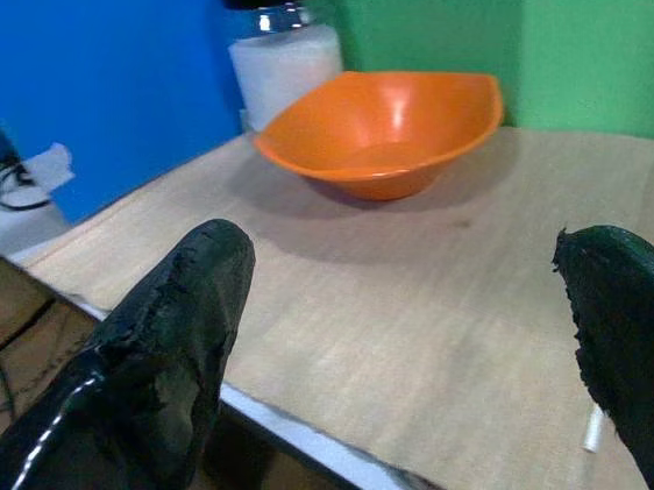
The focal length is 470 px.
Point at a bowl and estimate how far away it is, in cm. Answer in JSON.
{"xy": [376, 135], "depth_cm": 44.4}
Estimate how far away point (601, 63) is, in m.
0.374
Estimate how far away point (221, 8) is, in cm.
46.7
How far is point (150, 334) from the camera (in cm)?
6.4
